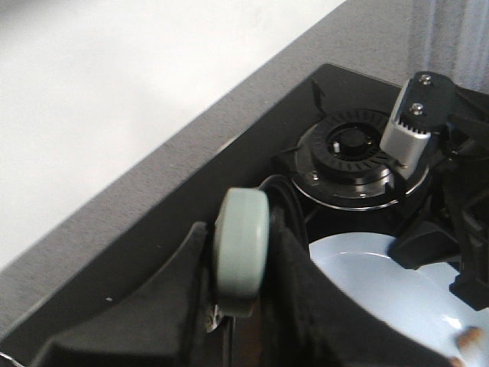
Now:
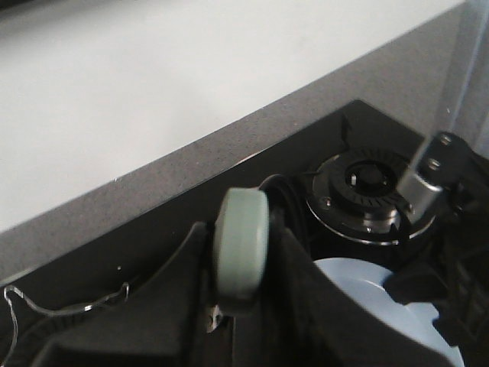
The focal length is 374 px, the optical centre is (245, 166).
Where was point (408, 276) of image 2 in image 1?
[413, 237]
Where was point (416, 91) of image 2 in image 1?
[384, 42]
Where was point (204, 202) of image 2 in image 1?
[185, 204]
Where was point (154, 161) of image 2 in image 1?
[125, 172]
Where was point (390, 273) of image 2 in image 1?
[392, 239]
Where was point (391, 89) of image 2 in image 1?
[358, 46]
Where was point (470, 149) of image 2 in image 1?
[453, 83]
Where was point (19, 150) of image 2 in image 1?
out of view
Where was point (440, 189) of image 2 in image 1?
[428, 135]
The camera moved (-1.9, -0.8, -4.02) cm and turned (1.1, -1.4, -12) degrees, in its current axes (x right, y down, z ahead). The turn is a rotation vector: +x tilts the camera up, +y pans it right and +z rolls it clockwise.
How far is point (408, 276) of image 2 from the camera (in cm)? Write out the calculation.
Match in image 1: (413, 237)
Lens distortion: small
With the camera's turn undone = (413, 237) rotated by (-1.1, 1.4, 12) degrees = (405, 280)
Parallax in y = 280 − 276 = 4 px, too small to triangulate
Depth ≈ 33.2 cm
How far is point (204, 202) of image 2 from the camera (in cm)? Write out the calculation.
Match in image 1: (185, 204)
Lens distortion: small
With the camera's turn undone = (185, 204) rotated by (-1.1, 1.4, 12) degrees = (187, 199)
Parallax in x = 187 − 204 = -17 px
Pixels from centre = 187 − 245 = -58 px
Depth = (focal length × move right − pixels from centre × move ahead) ÷ parallax = (374 × (-1.9) − (-58) × (-4.02)) ÷ (-17) = (-710.6 − 233.16) ÷ (-17) = -943.76 ÷ (-17) = 55.5 cm
